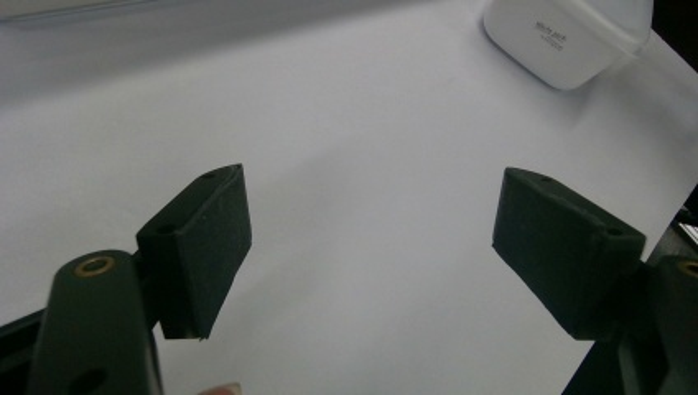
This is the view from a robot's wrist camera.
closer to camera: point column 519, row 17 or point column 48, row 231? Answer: point column 48, row 231
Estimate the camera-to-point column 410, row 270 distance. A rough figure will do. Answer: approx. 194 mm
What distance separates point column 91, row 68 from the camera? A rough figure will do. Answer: approx. 178 mm
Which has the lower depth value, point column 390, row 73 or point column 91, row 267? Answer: point column 91, row 267
